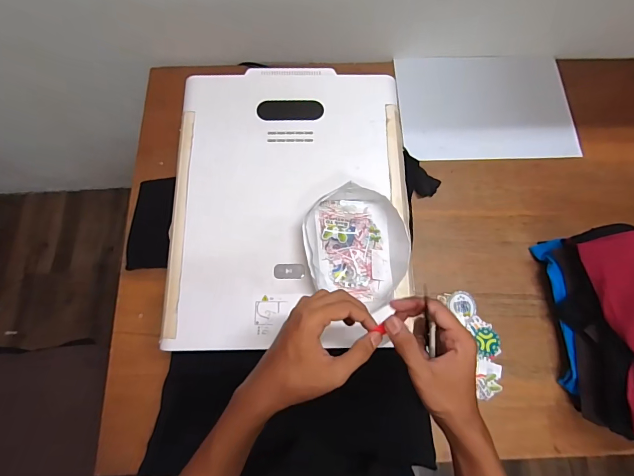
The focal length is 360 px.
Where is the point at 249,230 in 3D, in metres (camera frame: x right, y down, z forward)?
(-0.113, -0.013, 0.596)

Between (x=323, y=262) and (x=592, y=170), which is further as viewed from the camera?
(x=592, y=170)

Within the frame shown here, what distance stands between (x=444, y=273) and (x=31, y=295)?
1.682 meters

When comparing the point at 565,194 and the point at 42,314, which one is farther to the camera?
the point at 42,314

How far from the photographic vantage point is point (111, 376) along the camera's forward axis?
0.673m

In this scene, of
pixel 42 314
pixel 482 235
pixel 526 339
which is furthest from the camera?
pixel 42 314

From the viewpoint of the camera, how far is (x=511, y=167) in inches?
32.57

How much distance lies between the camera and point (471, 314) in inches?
28.56

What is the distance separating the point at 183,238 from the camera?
1.954 ft

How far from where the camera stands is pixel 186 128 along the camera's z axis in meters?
0.650

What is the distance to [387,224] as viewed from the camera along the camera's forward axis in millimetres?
596

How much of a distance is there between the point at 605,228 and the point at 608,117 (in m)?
0.516

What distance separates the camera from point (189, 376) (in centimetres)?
63.7

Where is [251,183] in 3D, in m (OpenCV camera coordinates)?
(-0.114, -0.095, 0.619)

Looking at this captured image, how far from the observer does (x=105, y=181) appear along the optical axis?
1693 millimetres

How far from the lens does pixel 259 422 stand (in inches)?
13.49

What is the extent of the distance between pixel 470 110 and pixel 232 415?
0.996 metres

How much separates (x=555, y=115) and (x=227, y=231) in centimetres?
84.8

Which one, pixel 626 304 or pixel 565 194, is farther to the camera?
pixel 565 194

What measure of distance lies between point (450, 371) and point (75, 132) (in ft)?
5.775

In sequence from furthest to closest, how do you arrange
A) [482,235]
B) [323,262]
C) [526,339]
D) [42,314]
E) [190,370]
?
[42,314] > [482,235] > [526,339] > [190,370] > [323,262]

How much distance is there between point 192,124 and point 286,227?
0.871 feet

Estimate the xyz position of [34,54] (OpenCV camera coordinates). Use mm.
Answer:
(-1043, -679, 1311)
